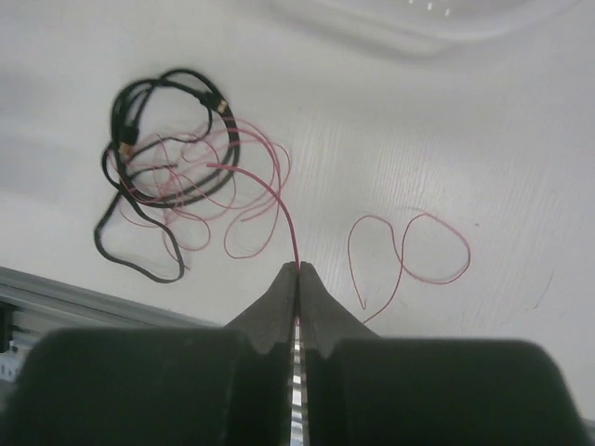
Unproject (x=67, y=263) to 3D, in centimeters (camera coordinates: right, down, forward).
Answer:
(-29.0, 4.5, 45.0)

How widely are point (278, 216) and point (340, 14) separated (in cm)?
20.9

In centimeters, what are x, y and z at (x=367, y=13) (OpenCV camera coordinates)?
(6.6, -20.5, 34.4)

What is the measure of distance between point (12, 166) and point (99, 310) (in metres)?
0.204

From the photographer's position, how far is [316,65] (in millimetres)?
361

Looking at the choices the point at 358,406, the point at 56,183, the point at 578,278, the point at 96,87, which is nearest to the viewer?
the point at 358,406

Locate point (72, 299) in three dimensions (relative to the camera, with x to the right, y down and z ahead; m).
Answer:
(-0.291, 0.093, 0.462)

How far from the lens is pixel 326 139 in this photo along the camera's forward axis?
0.374m

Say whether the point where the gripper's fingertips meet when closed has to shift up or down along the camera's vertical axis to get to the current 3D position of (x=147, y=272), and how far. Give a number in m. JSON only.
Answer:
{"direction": "down", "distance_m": 0.036}

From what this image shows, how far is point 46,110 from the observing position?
414 mm

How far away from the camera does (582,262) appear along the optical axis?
1.181 feet

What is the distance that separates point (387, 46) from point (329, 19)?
62 millimetres

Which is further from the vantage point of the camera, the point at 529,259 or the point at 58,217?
the point at 58,217

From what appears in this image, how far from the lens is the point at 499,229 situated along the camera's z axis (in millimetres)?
366

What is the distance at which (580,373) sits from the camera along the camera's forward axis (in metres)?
0.382

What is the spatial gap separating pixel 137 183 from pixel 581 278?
48.4 cm

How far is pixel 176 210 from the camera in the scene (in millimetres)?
412

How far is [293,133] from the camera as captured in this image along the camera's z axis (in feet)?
1.238

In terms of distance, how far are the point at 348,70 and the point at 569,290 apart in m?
0.317

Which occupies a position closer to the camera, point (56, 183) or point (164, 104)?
point (164, 104)

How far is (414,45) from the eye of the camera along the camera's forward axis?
34.3cm

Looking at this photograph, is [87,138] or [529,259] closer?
[529,259]

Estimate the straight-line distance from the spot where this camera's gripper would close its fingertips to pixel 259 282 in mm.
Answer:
274

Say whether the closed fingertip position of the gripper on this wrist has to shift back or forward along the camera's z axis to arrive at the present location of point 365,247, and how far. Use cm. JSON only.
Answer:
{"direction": "forward", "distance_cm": 24.0}

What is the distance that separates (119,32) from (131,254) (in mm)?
245

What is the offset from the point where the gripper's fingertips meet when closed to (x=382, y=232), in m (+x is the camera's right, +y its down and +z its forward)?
(0.090, -0.012, 0.234)

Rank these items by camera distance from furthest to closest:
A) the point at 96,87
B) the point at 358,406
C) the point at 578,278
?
the point at 96,87 > the point at 578,278 > the point at 358,406
